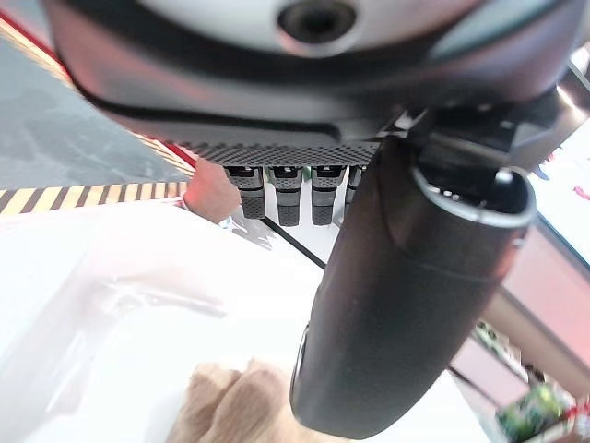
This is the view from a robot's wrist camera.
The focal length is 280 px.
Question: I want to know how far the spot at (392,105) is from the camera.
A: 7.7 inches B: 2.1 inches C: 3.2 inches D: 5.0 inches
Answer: B

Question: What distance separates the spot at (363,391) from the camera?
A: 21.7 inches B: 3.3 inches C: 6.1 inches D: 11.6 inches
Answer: B

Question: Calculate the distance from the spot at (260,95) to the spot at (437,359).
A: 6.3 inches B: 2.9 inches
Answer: B

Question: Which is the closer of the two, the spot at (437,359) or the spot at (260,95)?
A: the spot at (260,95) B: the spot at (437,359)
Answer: A

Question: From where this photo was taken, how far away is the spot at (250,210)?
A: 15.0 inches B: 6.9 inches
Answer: B

